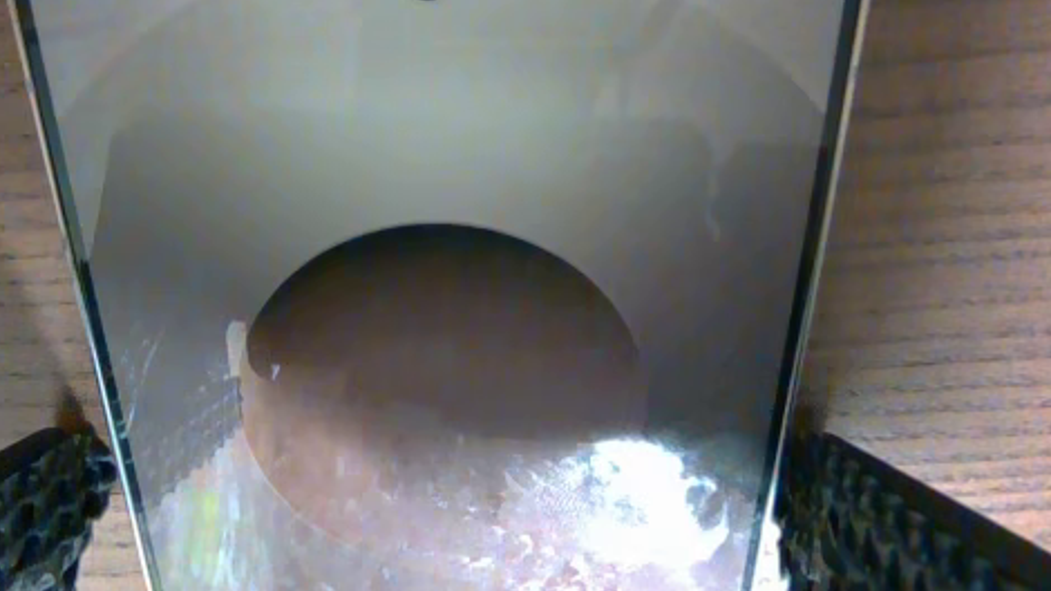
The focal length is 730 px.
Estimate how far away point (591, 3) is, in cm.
7.0
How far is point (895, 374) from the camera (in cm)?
9.0
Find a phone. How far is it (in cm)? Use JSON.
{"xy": [441, 144], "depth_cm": 7.5}
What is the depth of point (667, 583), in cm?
9.7
